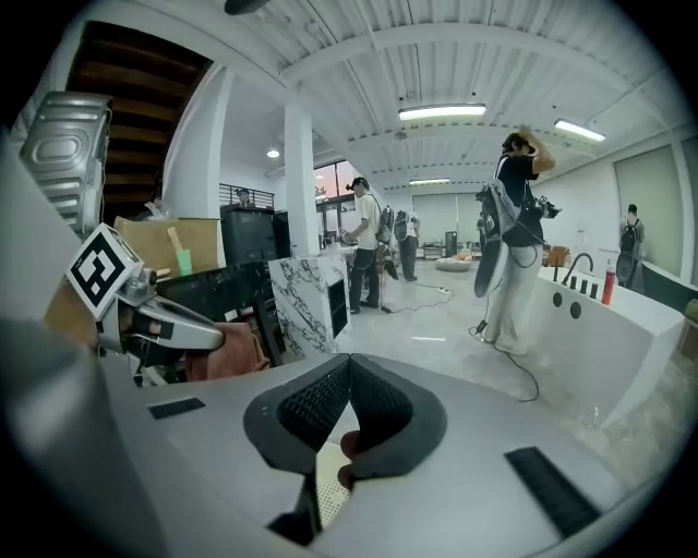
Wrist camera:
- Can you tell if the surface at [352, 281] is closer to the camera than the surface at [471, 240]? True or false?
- true
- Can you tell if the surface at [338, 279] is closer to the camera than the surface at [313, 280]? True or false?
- false
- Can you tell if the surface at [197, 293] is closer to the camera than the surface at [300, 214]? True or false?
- true
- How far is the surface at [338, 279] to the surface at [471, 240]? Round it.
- approx. 5.5m
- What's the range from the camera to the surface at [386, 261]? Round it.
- approx. 1.9m
